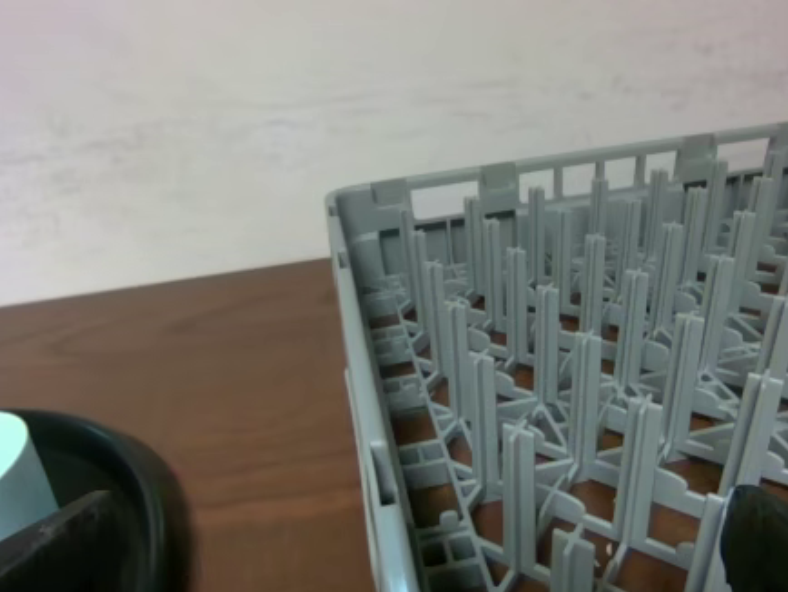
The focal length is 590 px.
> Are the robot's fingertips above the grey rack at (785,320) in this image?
no
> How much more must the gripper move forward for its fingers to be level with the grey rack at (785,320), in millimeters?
198
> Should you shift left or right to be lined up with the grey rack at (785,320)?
right
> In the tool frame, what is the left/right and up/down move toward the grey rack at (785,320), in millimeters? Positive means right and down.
181, 49
